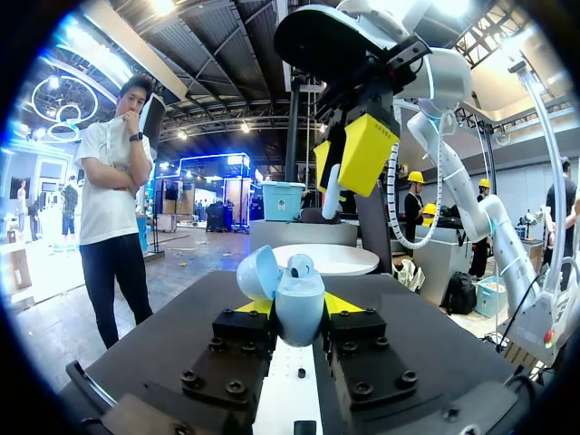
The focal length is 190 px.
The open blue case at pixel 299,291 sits 3.5 inches from the camera.
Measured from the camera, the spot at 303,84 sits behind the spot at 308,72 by 105.0 inches.
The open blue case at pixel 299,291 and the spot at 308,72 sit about 6.7 inches from each other.
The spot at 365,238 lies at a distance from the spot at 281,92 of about 201.1 inches.
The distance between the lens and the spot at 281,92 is 179.4 inches.
